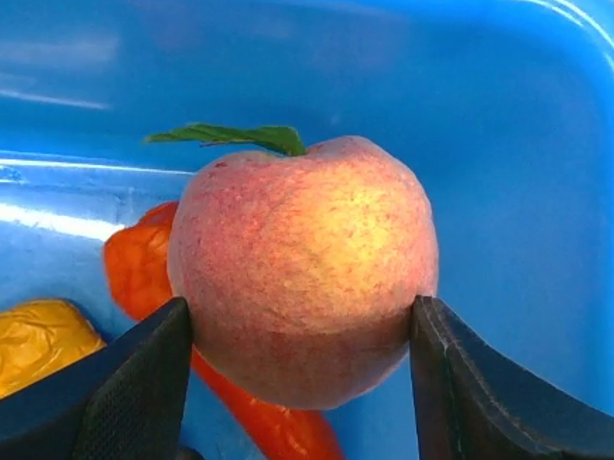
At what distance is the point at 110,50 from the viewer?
0.14 m

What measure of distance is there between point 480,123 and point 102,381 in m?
0.11

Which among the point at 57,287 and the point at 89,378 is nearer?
the point at 89,378

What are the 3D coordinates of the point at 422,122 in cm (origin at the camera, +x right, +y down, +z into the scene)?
(3.3, -3.0, 17.1)

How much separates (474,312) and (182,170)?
115 millimetres

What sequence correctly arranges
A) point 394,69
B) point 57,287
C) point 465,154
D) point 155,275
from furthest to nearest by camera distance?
1. point 57,287
2. point 155,275
3. point 465,154
4. point 394,69

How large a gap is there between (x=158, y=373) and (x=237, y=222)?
37 millimetres

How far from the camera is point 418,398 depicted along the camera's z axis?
0.13 meters

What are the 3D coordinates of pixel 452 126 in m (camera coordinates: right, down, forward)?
(0.040, -0.028, 0.165)

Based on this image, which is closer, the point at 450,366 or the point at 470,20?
the point at 450,366

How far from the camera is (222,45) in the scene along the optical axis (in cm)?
13.6

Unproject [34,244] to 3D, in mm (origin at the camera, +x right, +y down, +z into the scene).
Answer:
(-93, 5, 213)

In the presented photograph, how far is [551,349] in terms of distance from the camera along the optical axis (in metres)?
0.14

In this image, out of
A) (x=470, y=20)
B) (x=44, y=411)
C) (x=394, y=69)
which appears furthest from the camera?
(x=394, y=69)

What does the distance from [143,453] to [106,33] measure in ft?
0.28

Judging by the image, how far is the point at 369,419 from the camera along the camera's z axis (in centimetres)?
22.4

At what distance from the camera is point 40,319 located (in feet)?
0.65

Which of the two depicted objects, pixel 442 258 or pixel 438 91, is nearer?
pixel 438 91

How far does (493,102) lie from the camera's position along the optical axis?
0.15 m

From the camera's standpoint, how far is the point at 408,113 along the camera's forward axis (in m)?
0.17

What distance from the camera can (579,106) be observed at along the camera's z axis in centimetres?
12.8

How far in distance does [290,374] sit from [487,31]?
0.08 metres

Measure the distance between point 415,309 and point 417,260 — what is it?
12mm
